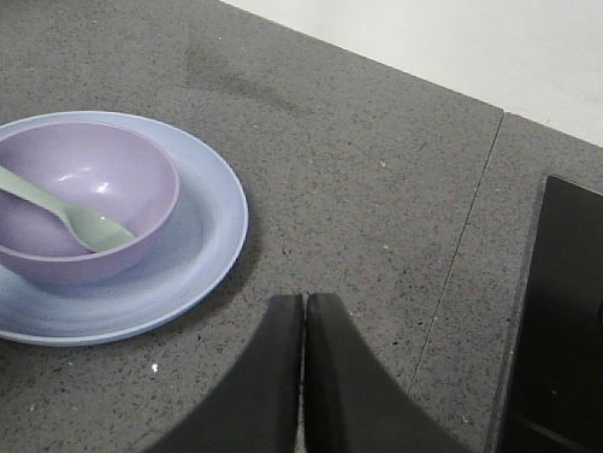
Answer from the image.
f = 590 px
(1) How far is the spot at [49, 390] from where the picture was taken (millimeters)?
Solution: 348
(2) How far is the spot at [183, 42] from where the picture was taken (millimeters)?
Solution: 654
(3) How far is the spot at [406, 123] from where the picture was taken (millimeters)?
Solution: 617
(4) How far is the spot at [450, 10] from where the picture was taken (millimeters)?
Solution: 634
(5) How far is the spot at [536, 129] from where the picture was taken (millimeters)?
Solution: 658
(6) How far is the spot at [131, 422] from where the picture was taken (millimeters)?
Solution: 343
